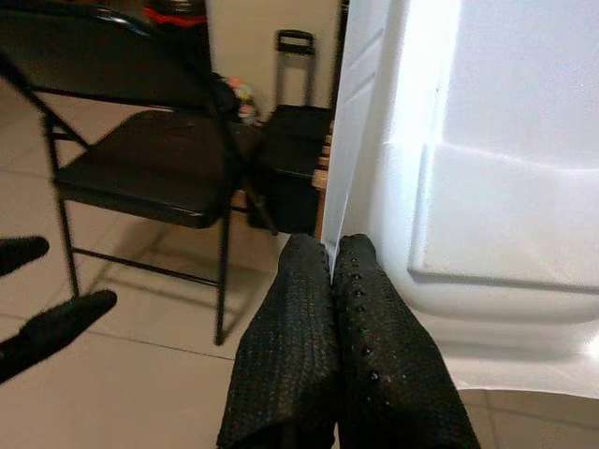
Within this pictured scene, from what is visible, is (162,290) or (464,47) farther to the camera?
(162,290)

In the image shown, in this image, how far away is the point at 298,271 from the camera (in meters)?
0.074

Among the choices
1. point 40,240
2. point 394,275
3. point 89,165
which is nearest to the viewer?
point 394,275

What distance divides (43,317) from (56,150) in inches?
28.58

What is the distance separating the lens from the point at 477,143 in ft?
0.349

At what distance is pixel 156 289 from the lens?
0.961 metres

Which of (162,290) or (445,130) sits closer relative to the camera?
(445,130)

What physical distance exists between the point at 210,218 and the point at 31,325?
53.3cm

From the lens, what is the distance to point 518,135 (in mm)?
107

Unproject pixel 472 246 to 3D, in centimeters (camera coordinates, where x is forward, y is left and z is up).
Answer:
(10.1, -4.6, -0.7)

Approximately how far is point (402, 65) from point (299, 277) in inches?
2.57

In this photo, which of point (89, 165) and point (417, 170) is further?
point (89, 165)

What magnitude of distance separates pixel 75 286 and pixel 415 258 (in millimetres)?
978

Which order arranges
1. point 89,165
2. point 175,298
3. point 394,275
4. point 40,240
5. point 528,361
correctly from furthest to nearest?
1. point 175,298
2. point 89,165
3. point 40,240
4. point 528,361
5. point 394,275

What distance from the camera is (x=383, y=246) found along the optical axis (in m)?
0.095

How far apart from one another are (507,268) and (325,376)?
0.225 ft

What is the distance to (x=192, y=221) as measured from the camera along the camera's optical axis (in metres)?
0.727

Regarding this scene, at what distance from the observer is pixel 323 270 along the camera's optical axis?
7.6 centimetres

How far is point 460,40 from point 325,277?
76 millimetres

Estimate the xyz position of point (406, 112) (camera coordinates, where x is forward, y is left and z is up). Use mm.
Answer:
(101, -29, 29)

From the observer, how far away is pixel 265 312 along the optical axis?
65 mm

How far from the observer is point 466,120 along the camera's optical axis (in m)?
0.106

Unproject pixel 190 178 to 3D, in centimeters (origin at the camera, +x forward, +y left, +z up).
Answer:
(76.9, 22.2, 8.3)
